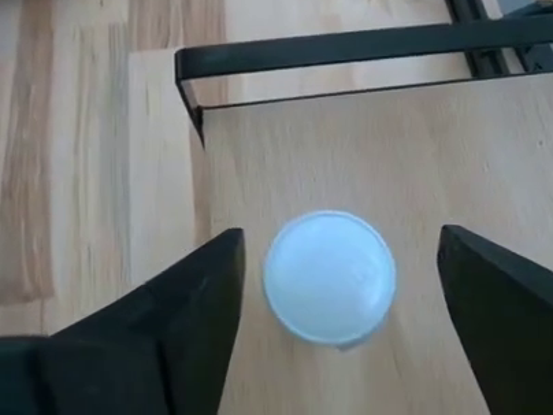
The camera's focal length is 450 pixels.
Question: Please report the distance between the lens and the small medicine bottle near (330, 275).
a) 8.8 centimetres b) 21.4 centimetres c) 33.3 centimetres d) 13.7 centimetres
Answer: a) 8.8 centimetres

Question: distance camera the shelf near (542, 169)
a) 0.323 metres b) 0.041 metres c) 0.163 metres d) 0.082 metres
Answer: c) 0.163 metres

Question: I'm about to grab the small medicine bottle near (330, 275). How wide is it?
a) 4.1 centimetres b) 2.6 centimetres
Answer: b) 2.6 centimetres

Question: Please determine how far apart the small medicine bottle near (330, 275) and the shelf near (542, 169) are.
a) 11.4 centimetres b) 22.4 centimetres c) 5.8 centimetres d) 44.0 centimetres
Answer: a) 11.4 centimetres

